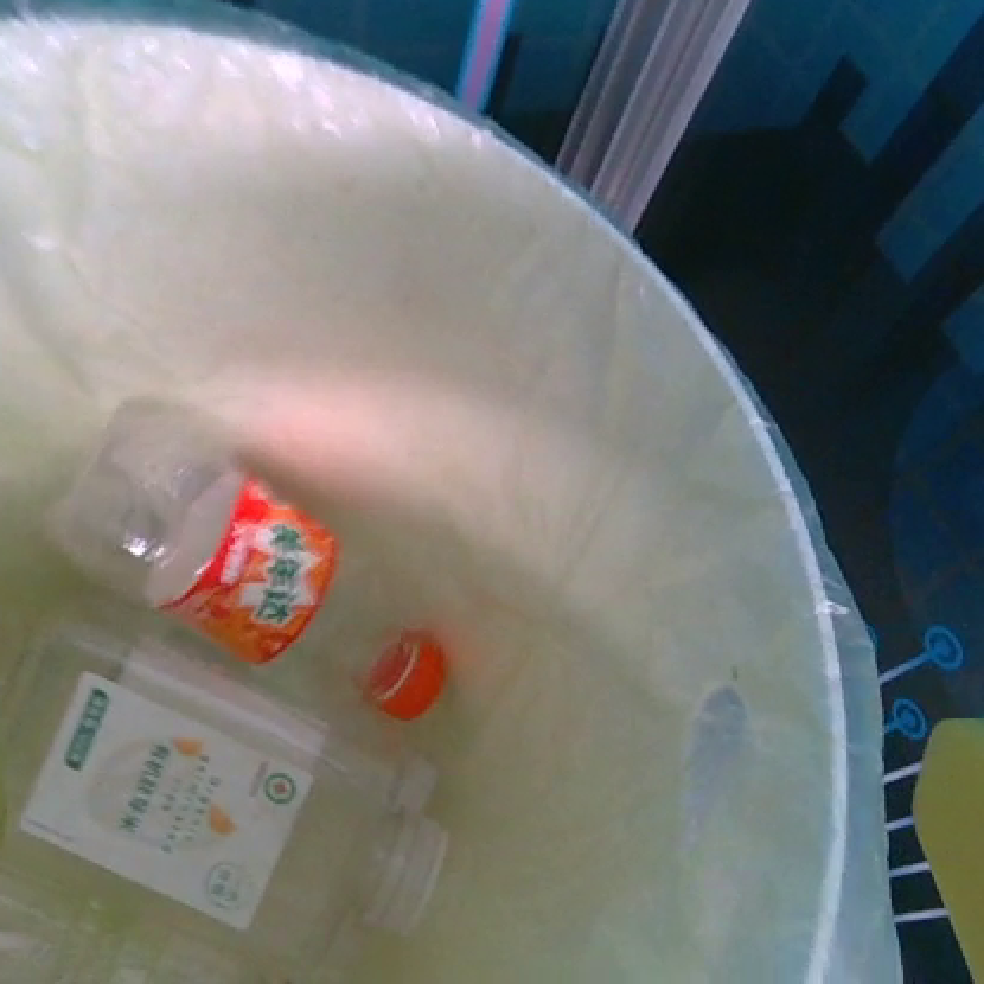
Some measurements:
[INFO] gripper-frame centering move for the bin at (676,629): right 5.1 centimetres; down 6.3 centimetres
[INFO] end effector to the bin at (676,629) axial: 10.0 centimetres
